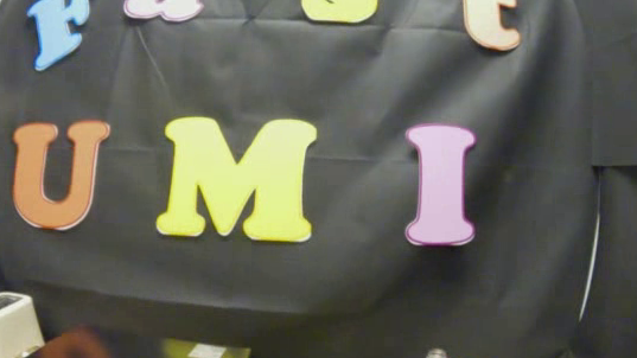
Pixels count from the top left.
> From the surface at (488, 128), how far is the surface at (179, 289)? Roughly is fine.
0.81 metres
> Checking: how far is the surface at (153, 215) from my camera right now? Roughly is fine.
0.79 metres
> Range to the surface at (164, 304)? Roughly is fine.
0.76 metres
